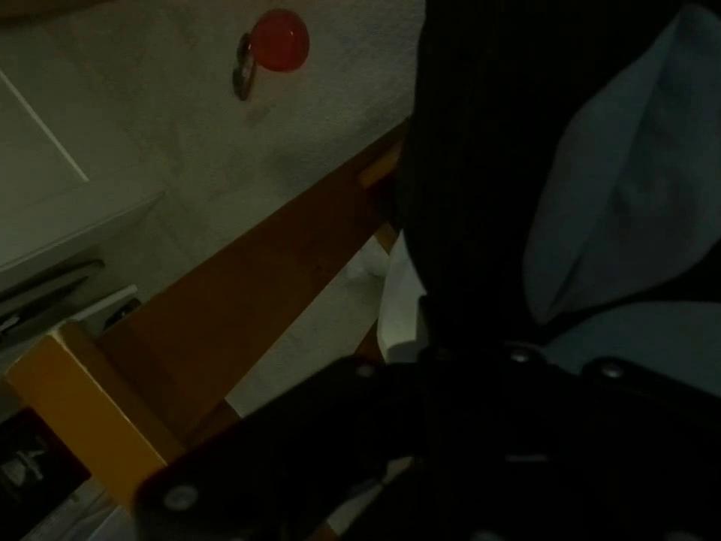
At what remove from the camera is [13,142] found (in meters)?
1.161

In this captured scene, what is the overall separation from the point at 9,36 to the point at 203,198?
56.0 cm

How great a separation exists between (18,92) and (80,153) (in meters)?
0.176

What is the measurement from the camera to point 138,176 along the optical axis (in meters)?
1.368

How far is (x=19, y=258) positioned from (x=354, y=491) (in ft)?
3.858

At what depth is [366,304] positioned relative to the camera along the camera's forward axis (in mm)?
1368

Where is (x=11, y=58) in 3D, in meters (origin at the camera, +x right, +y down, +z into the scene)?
(-0.793, -0.482, 1.232)

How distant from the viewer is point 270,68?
1097 millimetres

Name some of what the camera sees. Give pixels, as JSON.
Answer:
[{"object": "cover", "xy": [485, 187]}]

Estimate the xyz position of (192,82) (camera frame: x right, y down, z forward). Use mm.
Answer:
(-378, -424, 1231)

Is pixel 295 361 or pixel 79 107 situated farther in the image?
pixel 295 361

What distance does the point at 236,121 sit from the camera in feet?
4.053

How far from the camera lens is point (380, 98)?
1085 millimetres

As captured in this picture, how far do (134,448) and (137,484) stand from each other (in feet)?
0.086

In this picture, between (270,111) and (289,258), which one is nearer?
(289,258)

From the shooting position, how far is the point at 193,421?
0.307 m

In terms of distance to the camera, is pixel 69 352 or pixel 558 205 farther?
pixel 69 352

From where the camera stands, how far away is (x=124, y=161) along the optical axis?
4.444 feet
